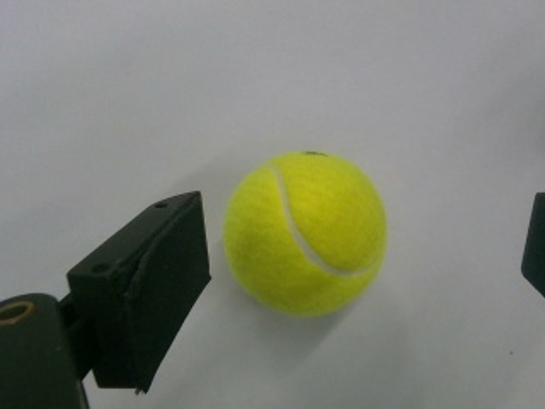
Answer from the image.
will need to grip the tennis ball, how wide is it
Use mm. 61
So how far away from us is the tennis ball in this picture? Use mm. 125
